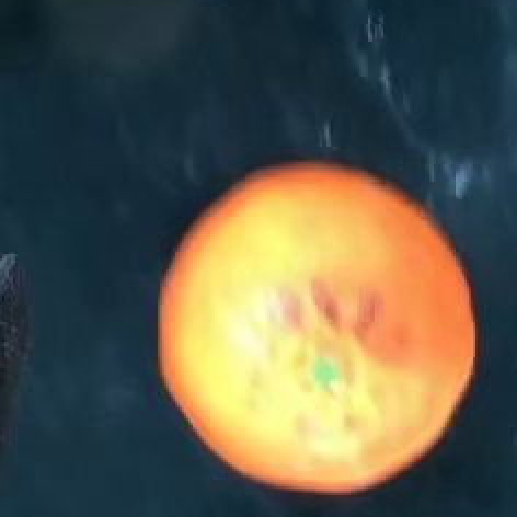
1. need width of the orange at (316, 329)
6.7 centimetres
